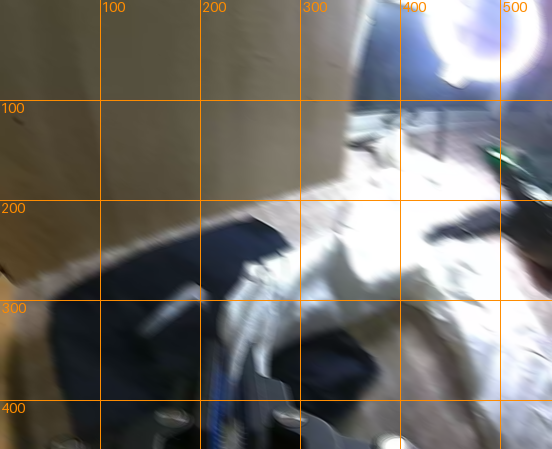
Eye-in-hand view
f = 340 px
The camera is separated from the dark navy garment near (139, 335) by 11.1 inches.
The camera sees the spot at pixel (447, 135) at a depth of 33.4 inches.
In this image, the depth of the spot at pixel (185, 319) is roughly 11.7 inches.
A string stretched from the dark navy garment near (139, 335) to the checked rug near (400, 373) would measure 12.0 inches.
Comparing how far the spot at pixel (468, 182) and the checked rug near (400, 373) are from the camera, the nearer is the checked rug near (400, 373).
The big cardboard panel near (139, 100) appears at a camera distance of 12.7 inches.
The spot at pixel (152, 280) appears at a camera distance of 13.0 inches.
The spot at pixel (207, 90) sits 14.2 inches from the camera.
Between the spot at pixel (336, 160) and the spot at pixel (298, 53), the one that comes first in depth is the spot at pixel (298, 53).
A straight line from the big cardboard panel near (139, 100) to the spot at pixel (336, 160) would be 13.9 inches long.
